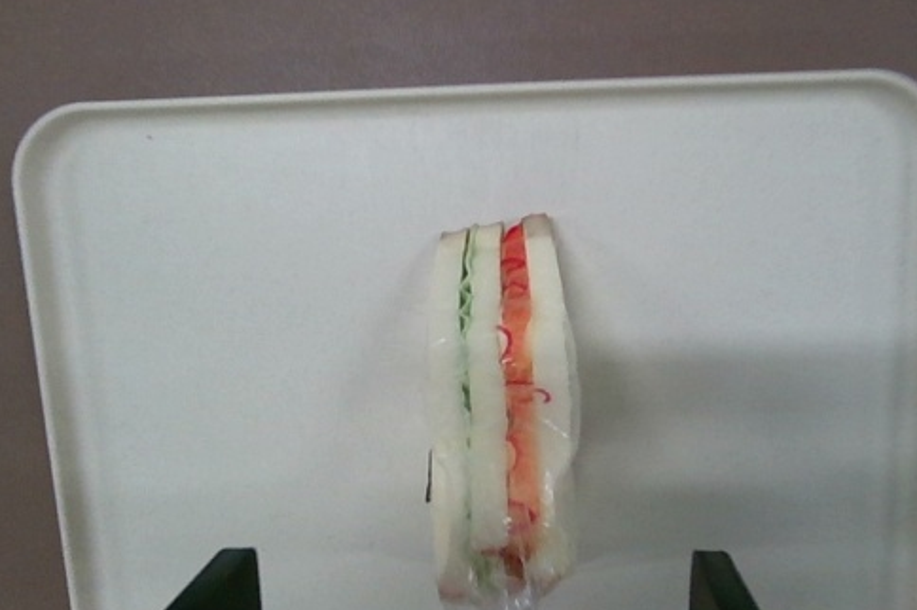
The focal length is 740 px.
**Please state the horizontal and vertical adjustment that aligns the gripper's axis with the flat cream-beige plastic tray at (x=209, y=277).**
left by 0.127 m, then up by 0.047 m

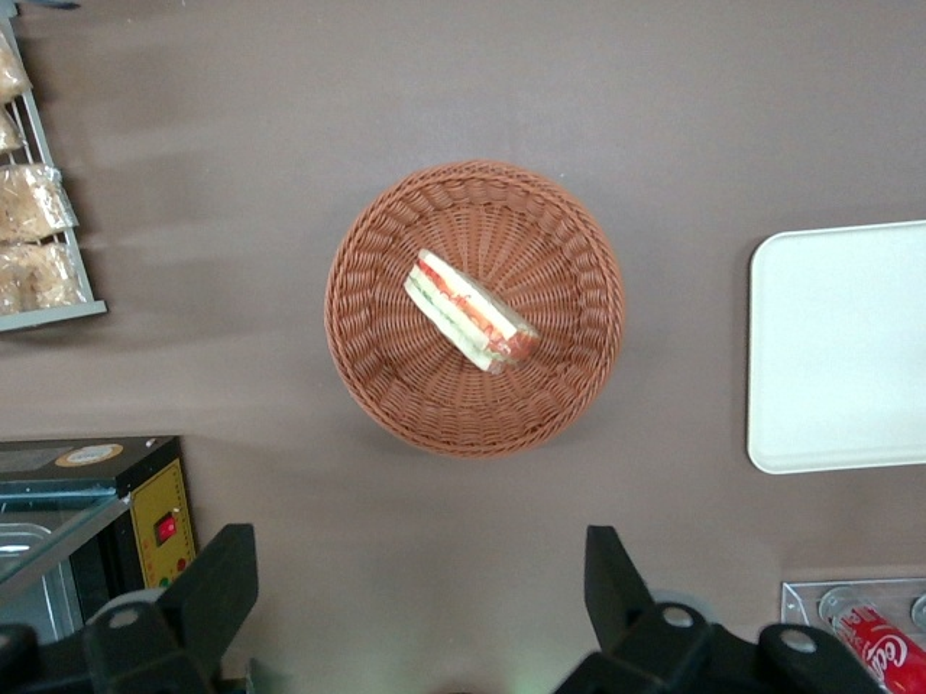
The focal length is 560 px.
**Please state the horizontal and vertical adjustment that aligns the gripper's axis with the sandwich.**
right by 0.019 m, then up by 0.035 m

